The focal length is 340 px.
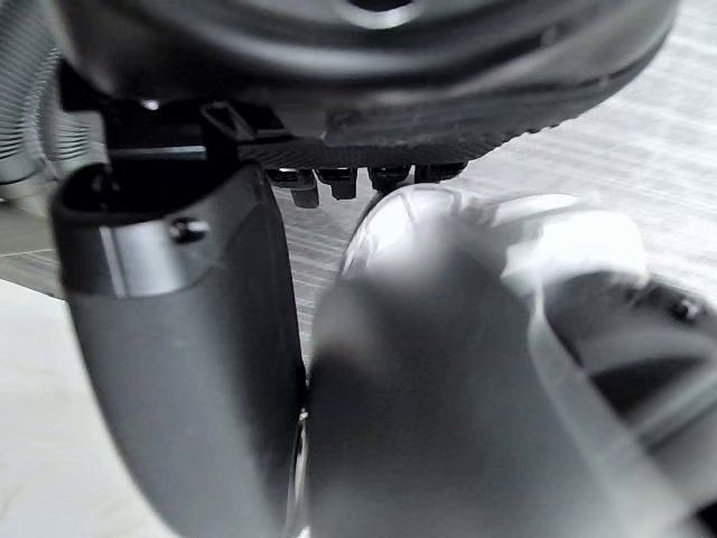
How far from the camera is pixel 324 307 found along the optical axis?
9.7 cm

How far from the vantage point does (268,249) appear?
6.1 centimetres

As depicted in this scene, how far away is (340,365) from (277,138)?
0.173 feet

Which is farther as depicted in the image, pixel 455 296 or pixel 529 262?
pixel 529 262

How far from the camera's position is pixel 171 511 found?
64 mm

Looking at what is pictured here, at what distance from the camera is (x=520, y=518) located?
0.176ft

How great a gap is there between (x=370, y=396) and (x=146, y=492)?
46 millimetres

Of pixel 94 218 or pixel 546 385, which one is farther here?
pixel 546 385

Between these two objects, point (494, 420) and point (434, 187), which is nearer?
point (494, 420)

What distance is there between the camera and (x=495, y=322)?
8.1 cm

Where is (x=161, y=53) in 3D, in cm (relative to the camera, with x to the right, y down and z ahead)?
(-2.7, -2.9, 4.5)

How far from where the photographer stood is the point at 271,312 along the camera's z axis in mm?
63

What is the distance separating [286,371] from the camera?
0.07 metres

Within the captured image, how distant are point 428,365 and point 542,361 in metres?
0.02

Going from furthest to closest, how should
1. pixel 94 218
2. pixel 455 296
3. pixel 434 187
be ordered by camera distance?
1. pixel 434 187
2. pixel 455 296
3. pixel 94 218

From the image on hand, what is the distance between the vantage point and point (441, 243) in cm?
11.8

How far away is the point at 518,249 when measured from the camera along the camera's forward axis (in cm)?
15.2

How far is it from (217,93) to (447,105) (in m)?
0.04

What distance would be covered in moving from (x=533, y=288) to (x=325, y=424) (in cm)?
7.3

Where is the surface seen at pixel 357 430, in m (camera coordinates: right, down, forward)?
(-0.002, 0.034, 0.073)

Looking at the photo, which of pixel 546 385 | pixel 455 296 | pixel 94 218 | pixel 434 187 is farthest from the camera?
pixel 434 187

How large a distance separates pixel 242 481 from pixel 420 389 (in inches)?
1.54

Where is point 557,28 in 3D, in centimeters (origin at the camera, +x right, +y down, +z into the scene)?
(2.5, -3.2, 4.5)
